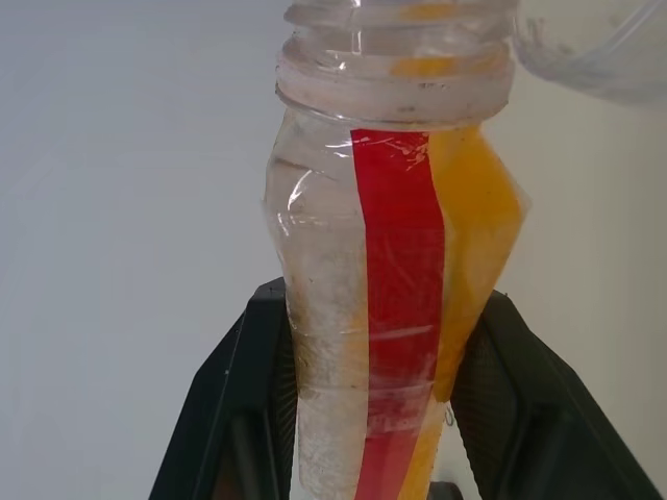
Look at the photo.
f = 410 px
Query: Find the depth of pixel [353, 172]. Give it in cm. Digits only.
Result: 6.4
Query: How far does the camera sit from pixel [490, 349] (cm)? Digits only.
Result: 6.6
Query: Checking: how far is pixel [344, 377] from my camera right now (cm)? Digits only.
Result: 7.3
Query: Along the viewing direction, how far away is pixel [380, 423] (cm)? Digits only.
Result: 8.1
Query: distance pixel [344, 377] and pixel [388, 128]
Give it in cm. Digits only.
Result: 4.3
Query: Measure how far pixel [353, 172] and pixel [490, 349] are from each other. Give it in cm. Digits only.
Result: 3.5
Query: Next, the distance between pixel [380, 423] and pixel [408, 277]. Give it in cm. Digits only.
Result: 3.5
Query: Checking: how far is pixel [388, 128] from my camera right now (cm)? Digits only.
Result: 6.4
